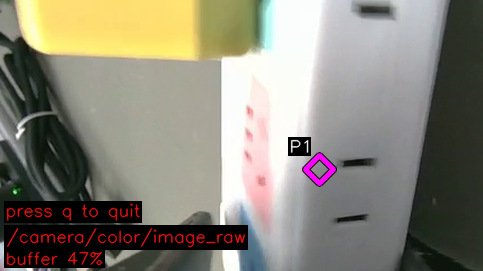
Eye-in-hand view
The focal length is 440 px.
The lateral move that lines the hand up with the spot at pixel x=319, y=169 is 0.3 inches to the right.
